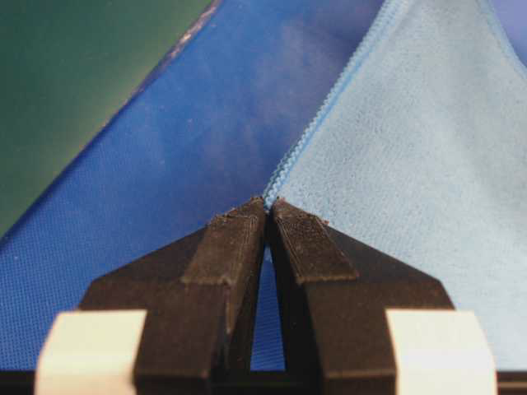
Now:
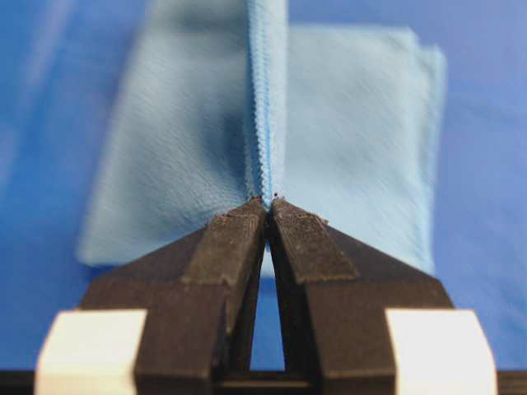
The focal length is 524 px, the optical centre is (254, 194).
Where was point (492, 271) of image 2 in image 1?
out of view
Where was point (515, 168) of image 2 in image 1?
out of view
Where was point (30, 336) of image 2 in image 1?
out of view
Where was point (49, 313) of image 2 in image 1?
out of view
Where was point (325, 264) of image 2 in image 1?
on the gripper
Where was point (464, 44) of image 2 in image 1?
out of view
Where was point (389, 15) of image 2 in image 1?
out of view
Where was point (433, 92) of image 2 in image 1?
out of view
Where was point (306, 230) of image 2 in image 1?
on the gripper
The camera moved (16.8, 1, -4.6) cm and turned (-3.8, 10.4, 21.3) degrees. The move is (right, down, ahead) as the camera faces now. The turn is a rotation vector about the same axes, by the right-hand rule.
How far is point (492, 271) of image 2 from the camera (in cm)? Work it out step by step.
Same point in image 1: out of view, so can't triangulate
Depth by eye ~ 24.7 cm
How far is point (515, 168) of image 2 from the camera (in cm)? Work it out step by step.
Same point in image 1: out of view, so can't triangulate
Depth by eye ~ 26.6 cm
